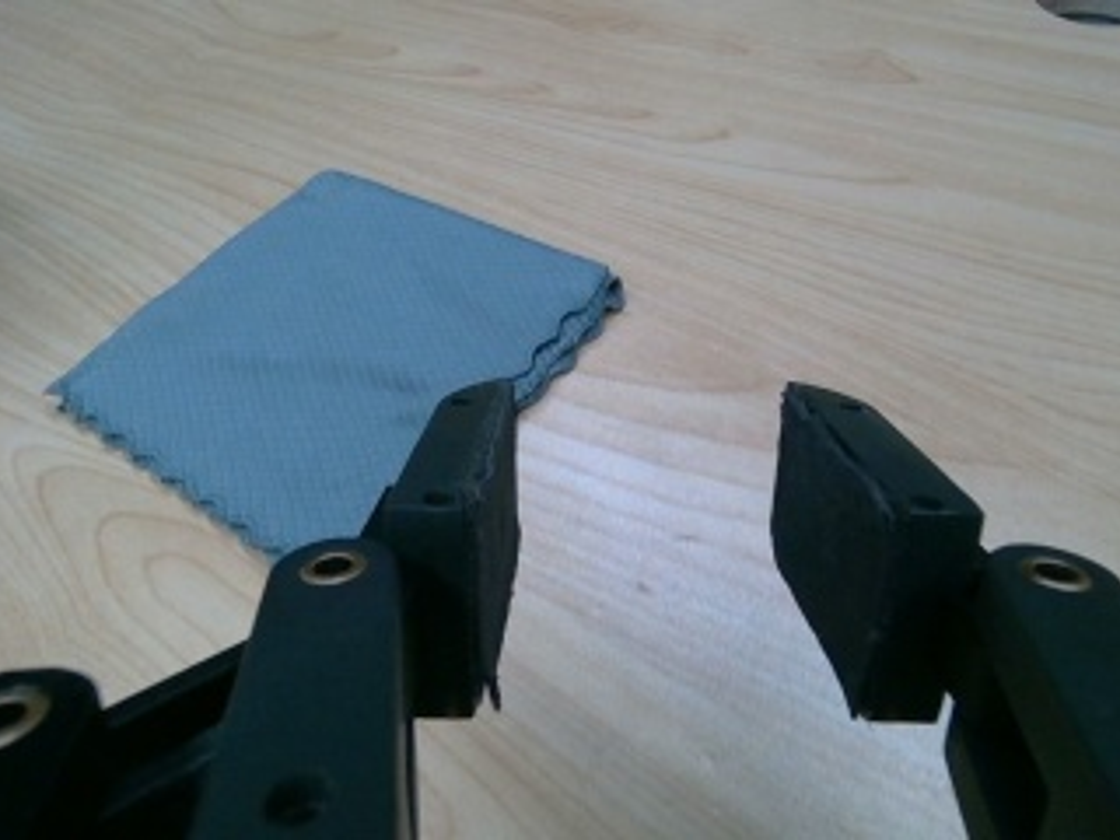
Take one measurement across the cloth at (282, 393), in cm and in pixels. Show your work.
Actual size ~ 12.0 cm
Edge pixels: (165, 482), (498, 233)
Size in pixels = sqrt((498 - 165)**2 + (482 - 233)**2) = 416 px
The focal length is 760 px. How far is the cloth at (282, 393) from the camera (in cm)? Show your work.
Distance = focal length * actual size / size in pixels = 760 * 12.0 / 416 = 21.9 cm
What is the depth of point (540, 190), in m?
0.265
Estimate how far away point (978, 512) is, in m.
0.070
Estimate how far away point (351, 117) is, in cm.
31.1
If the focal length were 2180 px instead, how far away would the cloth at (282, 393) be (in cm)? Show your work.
Distance = focal length * actual size / size in pixels = 2180 * 12.0 / 416 = 62.9 cm
